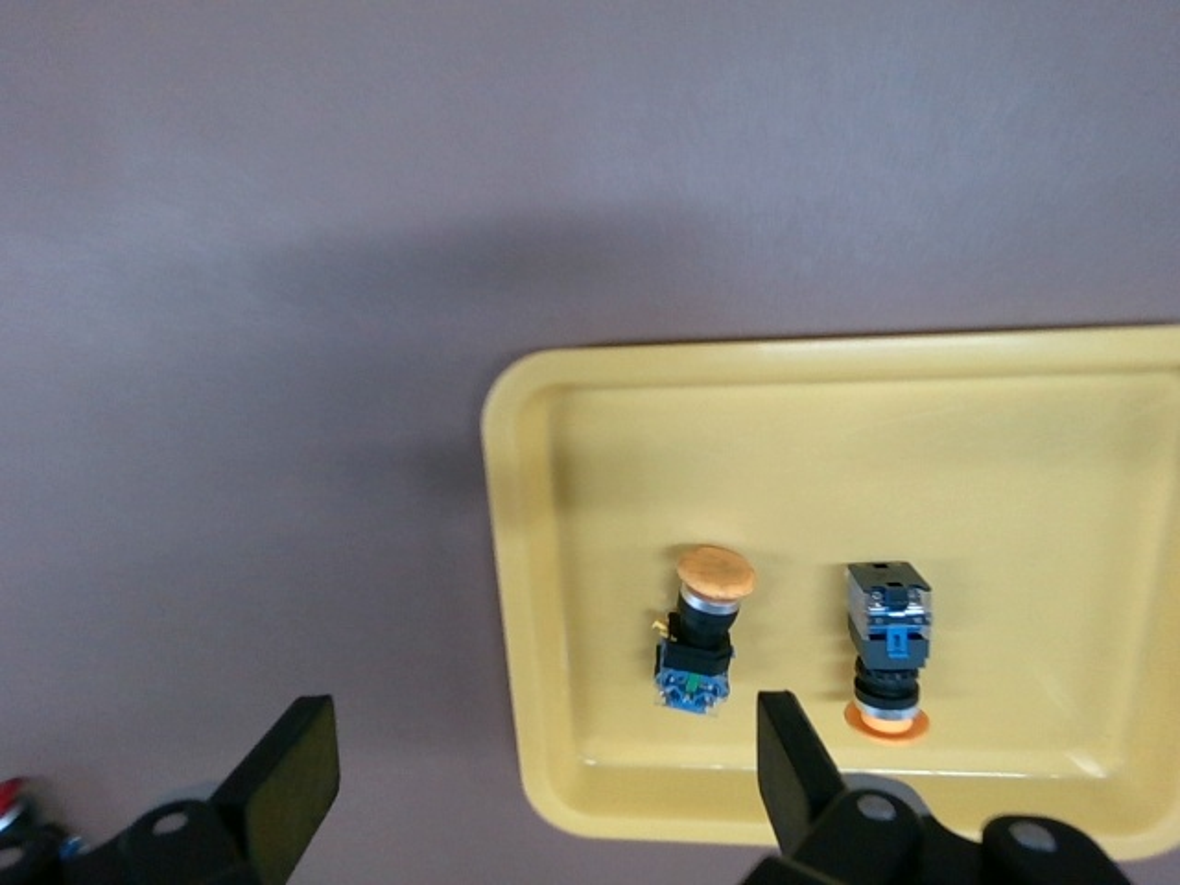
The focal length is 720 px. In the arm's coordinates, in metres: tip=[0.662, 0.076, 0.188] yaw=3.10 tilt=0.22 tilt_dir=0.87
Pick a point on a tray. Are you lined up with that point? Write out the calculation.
Tray: pixel (526, 554)
Where the gripper would land: (622, 455)
Offset right in the image: about -0.045 m
Offset up in the image: about -0.045 m
Image right, in the arm's axes = (cos(yaw), sin(yaw)) = (cos(3.10), sin(3.10)) = (-0.999, 0.042)
Image up, in the arm's axes = (-sin(yaw), cos(yaw)) = (-0.042, -0.999)
Move = offset right * image right + offset up * image up = -0.045 * (-0.999, 0.042) + (-0.045) * (-0.042, -0.999) = (0.047, 0.043) m
New position = tip + move = (0.662, 0.076) + (0.047, 0.043) = (0.709, 0.119) m
Length of the move = sqrt(0.047^2 + 0.043^2) = 0.064 m
Lined up (within 0.02 m)? 0.064 >= 0.02, so no
